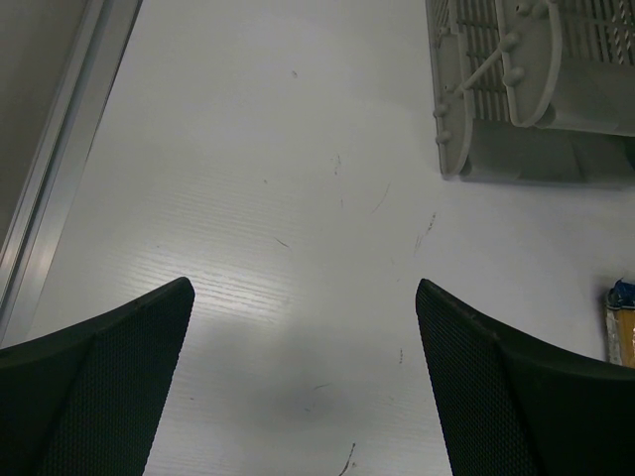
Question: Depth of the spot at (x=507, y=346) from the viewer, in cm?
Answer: Somewhere near 8.2 cm.

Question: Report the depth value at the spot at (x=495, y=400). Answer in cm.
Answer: Close to 7.9 cm.

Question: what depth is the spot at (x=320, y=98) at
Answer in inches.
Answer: I'd say 15.2 in.

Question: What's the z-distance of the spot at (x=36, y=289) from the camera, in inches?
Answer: It's 12.1 in away.

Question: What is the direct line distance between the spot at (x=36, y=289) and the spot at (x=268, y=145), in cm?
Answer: I'd say 22.7 cm.

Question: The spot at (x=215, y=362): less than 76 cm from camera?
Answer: yes

